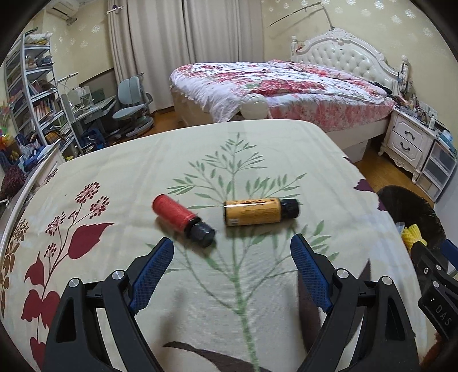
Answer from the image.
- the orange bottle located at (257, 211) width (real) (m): 0.023
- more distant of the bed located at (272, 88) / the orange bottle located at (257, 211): bed
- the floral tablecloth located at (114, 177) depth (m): 0.251
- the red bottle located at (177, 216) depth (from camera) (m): 0.155
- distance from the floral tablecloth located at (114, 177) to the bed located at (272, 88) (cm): 60.8
